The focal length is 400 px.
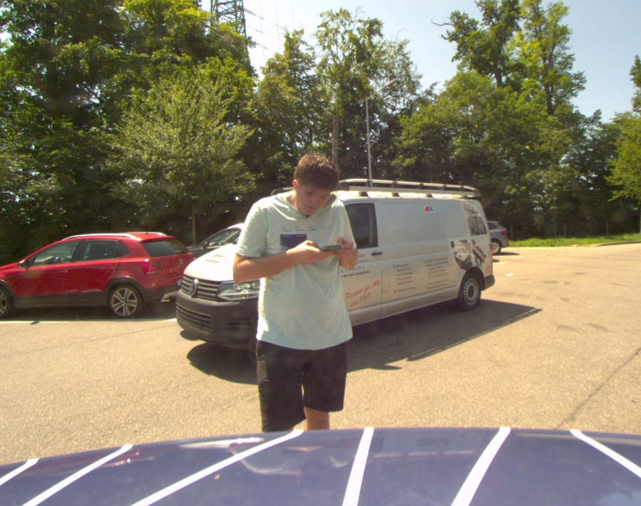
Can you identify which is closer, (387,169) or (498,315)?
(498,315)

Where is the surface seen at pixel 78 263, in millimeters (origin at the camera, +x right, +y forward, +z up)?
(-4197, 7808, -166)

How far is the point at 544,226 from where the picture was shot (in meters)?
31.3

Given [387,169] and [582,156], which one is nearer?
[387,169]

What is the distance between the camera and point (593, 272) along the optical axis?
1100 cm

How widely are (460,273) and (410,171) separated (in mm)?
20348

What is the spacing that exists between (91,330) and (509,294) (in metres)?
7.99

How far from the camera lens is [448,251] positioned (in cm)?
605

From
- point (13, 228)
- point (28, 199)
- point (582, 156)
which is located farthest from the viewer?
point (582, 156)

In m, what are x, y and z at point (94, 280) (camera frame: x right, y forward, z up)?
(-3.74, 7.46, -0.44)

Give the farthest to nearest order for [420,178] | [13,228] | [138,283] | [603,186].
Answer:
1. [603,186]
2. [420,178]
3. [13,228]
4. [138,283]

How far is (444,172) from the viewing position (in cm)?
2691

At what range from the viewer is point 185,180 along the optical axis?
16519mm

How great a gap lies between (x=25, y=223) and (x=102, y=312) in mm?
16286

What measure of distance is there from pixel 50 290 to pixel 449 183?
2554 centimetres

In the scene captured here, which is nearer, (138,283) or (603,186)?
(138,283)

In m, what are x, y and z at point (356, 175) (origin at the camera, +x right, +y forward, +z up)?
(2.79, 27.81, 5.45)

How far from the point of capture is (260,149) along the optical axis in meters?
24.6

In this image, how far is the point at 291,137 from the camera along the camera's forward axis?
82.1 ft

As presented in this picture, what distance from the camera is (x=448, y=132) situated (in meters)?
28.4

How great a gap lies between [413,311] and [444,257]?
1.01m

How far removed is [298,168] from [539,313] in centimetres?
1918

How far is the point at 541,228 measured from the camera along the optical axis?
31040 millimetres
